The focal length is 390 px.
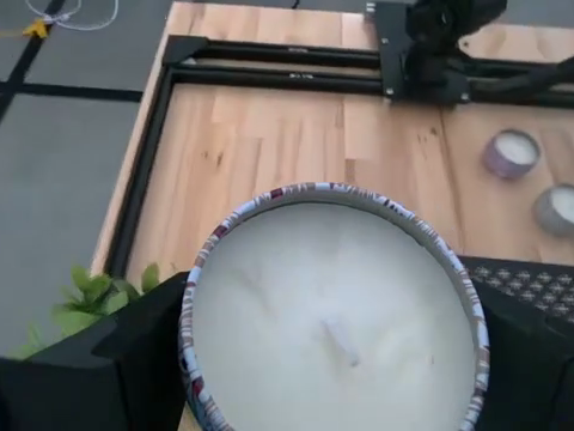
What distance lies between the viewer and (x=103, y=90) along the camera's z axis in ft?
5.485

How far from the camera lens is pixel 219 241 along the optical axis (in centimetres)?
8.5

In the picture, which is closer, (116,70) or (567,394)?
(567,394)

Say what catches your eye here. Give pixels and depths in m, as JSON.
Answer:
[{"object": "round tin candle", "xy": [331, 314], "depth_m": 0.084}]

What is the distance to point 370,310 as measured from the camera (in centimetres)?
8.5

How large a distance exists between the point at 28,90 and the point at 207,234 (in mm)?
1672

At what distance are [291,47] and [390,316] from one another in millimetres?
559

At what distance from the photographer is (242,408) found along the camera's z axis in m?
0.071

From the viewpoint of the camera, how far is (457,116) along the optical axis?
55.6cm

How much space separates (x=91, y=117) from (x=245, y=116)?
4.394ft

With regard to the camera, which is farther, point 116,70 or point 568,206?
point 116,70

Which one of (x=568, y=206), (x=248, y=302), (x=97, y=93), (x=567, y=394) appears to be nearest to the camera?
(x=567, y=394)

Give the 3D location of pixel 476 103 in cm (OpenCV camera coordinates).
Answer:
(27.9, -16.5, 57.0)

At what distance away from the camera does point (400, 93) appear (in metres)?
0.540

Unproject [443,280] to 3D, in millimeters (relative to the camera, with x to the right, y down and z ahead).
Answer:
(35, 15, 87)

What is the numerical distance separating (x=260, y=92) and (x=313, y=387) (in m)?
0.523

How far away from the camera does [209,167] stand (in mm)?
492

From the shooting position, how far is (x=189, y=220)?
0.456m
